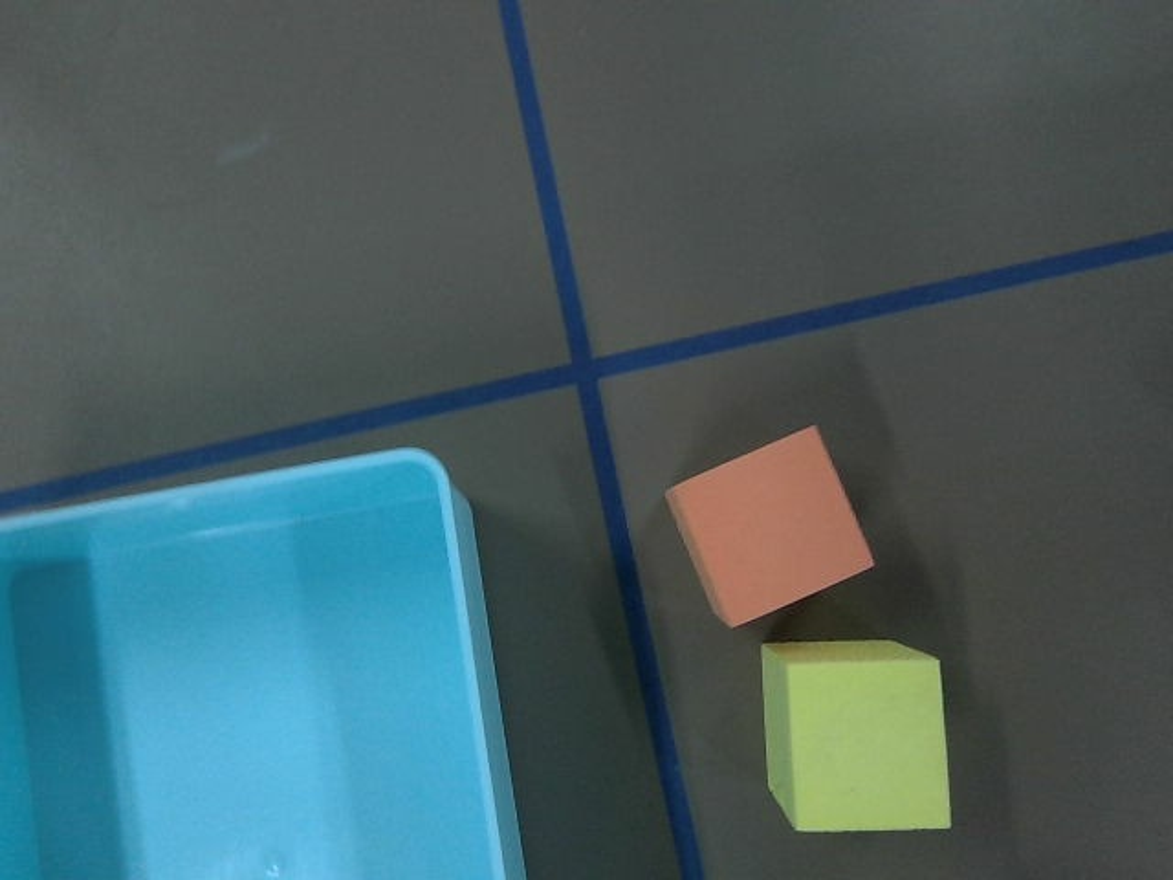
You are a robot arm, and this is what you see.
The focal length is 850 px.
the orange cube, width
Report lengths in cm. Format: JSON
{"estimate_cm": 6.7}
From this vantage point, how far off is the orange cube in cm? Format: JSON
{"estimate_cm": 34.3}
